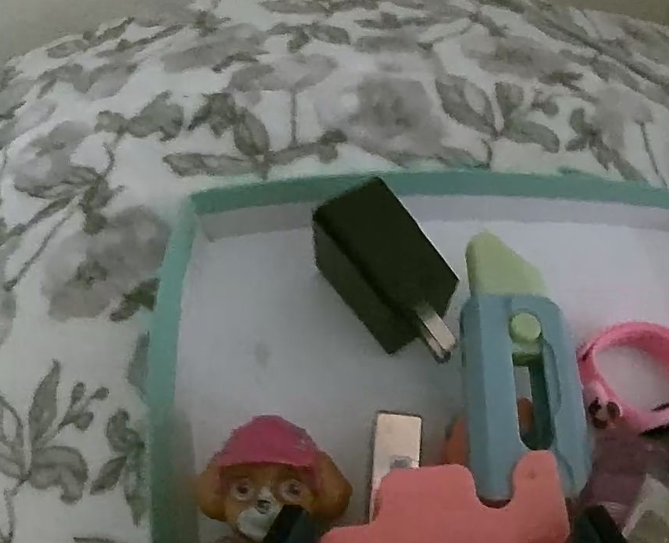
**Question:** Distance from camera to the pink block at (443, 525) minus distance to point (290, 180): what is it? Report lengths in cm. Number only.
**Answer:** -8.9

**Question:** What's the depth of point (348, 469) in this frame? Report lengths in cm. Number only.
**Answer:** 15.6

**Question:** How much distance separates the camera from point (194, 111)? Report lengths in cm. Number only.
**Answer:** 26.6

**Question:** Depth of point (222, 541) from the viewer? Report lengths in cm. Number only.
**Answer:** 14.8

